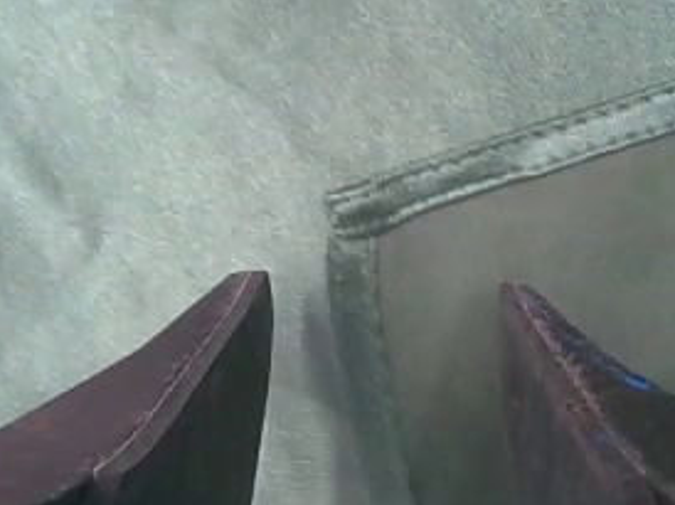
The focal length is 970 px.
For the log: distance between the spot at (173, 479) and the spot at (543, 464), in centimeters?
Approx. 4.1 centimeters.
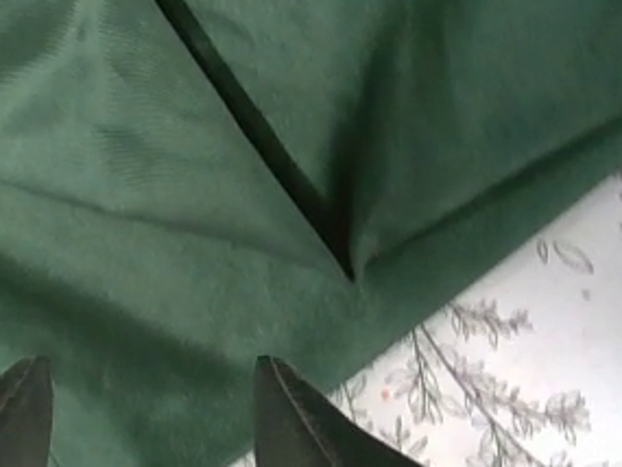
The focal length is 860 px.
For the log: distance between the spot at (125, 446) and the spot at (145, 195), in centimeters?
Approx. 7.9 centimeters.
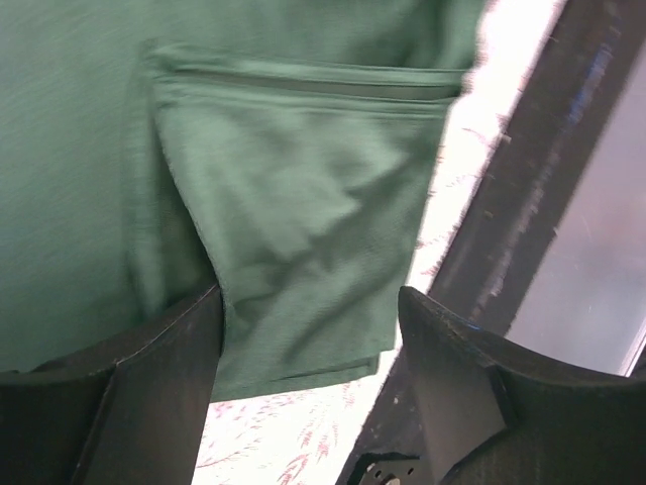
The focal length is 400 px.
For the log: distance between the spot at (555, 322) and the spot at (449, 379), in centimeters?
Approx. 36.4 centimeters.
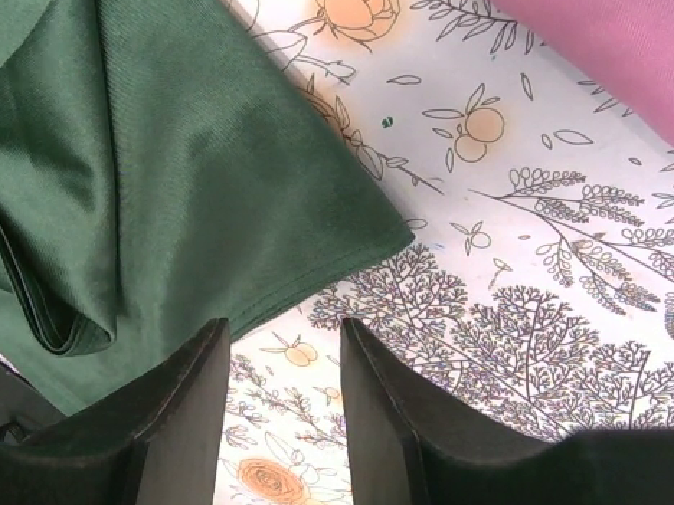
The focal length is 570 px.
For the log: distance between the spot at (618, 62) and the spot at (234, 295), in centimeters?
Approx. 14.3 centimeters.
